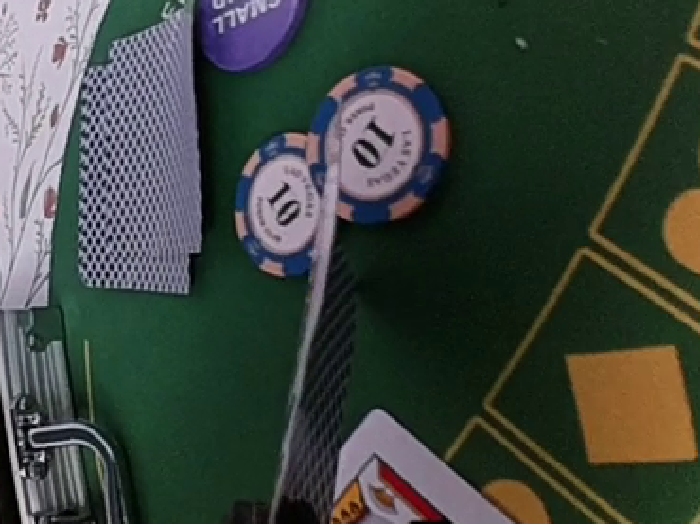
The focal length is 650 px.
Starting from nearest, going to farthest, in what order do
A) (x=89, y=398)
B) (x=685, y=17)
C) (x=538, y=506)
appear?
(x=685, y=17) → (x=538, y=506) → (x=89, y=398)

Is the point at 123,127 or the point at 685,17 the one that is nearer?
the point at 685,17

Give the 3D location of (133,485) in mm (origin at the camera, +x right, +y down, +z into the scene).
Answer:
(-80, 87, 228)

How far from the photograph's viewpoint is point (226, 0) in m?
0.193

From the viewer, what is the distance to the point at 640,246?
0.403ft

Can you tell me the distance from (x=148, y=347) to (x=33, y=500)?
0.283 feet

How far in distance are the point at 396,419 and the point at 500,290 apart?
1.67 inches

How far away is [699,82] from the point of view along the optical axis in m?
0.114

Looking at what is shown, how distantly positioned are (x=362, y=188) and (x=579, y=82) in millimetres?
59

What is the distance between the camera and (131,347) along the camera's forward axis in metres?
0.227

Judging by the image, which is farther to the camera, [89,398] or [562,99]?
[89,398]

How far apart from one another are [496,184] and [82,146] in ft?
0.545

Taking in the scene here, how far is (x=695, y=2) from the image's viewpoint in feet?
0.371

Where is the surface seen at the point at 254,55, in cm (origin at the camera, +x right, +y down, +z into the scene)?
(-2.8, -6.2, 18.5)

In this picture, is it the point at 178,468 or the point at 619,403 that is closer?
the point at 619,403

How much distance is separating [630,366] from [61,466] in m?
0.221

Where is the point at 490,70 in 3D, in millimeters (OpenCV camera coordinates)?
(33, -43, 142)

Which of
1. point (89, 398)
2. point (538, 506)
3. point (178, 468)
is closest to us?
point (538, 506)

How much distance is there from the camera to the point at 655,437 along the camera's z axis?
12.0cm

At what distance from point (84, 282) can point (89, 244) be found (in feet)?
0.049

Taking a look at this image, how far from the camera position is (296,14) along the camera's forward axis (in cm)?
17.5

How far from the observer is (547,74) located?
134mm

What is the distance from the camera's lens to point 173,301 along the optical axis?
21.3 centimetres
